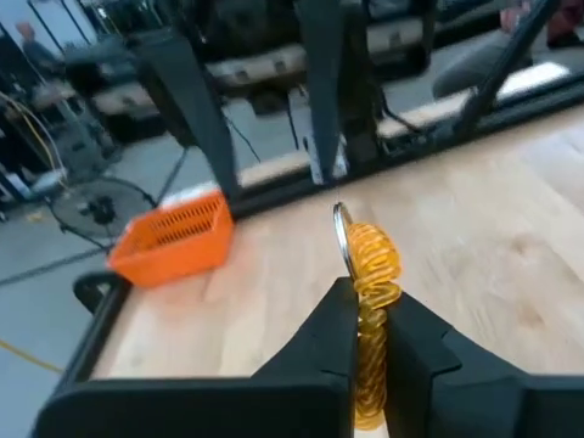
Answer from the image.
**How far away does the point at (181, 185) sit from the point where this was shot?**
122.8 in

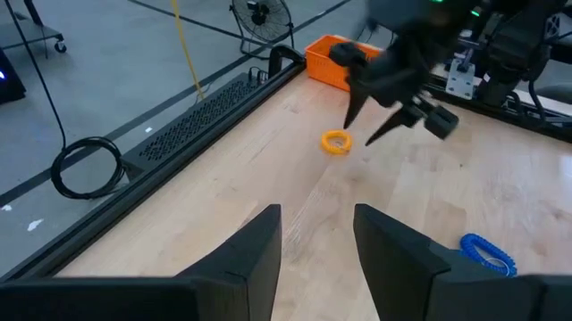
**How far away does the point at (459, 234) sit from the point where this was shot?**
13.8 in

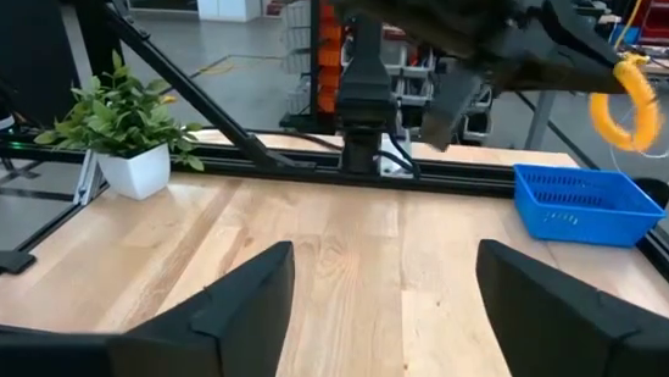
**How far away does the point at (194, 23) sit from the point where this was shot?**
200.5 in

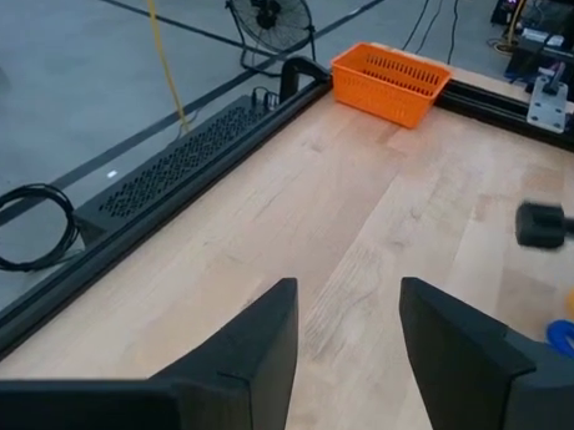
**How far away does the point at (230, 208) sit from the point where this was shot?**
16.2 in

